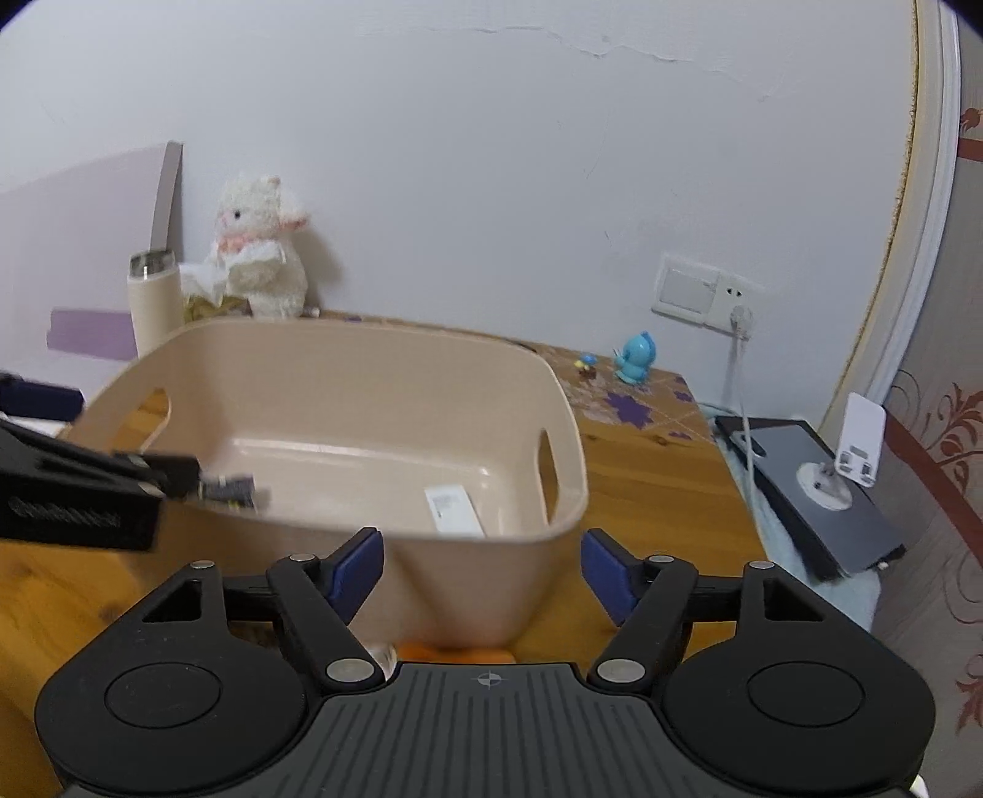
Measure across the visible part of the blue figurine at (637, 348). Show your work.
Actual span ≈ 7.5 cm
Opposite edges: (624, 382), (645, 331)
Span in the image = √((645 - 624)² + (382 - 331)²) = 55 px
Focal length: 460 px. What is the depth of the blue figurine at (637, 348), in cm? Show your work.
Distance = focal length · actual span / span in the image = 460 · 7.5 / 55 = 62.7 cm
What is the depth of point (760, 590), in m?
0.074
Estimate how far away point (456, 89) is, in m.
0.485
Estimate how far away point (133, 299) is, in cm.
36.7
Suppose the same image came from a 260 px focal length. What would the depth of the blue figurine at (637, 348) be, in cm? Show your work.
Distance = focal length · actual span / span in the image = 260 · 7.5 / 55 = 35.5 cm
